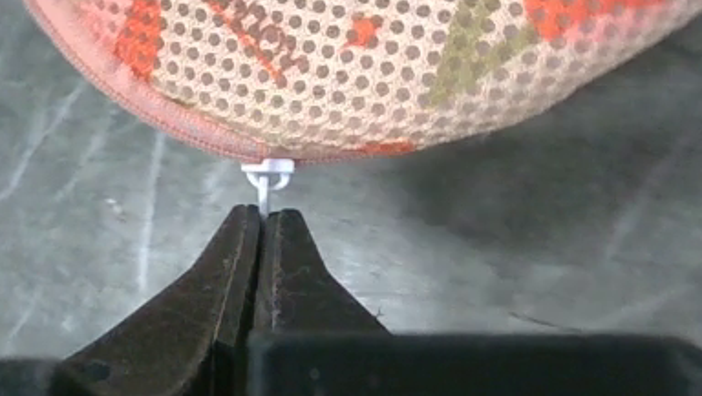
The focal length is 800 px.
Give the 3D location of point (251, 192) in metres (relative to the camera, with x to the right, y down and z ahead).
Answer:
(-0.024, -0.002, 0.191)

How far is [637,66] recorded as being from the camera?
154 millimetres

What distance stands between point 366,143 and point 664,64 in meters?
0.06

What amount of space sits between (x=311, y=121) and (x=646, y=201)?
6.9 centimetres

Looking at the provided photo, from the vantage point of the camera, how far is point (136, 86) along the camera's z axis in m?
0.14

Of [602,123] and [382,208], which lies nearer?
[602,123]

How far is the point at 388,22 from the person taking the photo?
12.6cm

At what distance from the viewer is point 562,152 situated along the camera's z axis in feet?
0.53

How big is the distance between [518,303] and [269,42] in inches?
3.03

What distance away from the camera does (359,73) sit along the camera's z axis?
0.420 feet

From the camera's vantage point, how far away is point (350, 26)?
0.418ft

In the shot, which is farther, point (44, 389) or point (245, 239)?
point (245, 239)

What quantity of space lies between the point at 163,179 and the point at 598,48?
119 millimetres

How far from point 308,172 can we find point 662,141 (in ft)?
0.25

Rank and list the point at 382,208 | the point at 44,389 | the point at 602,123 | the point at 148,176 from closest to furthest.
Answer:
the point at 44,389, the point at 602,123, the point at 382,208, the point at 148,176

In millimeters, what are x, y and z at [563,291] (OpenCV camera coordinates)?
(42, 18, 165)

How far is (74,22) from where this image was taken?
146 mm

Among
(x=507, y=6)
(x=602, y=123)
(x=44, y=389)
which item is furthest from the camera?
(x=602, y=123)

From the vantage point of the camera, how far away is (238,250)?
0.12m

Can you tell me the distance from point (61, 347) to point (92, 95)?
2.82 inches

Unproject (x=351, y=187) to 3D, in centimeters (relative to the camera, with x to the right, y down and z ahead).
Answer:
(0.0, -0.3, 18.1)

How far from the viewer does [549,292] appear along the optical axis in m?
0.17

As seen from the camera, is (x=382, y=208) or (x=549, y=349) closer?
(x=549, y=349)
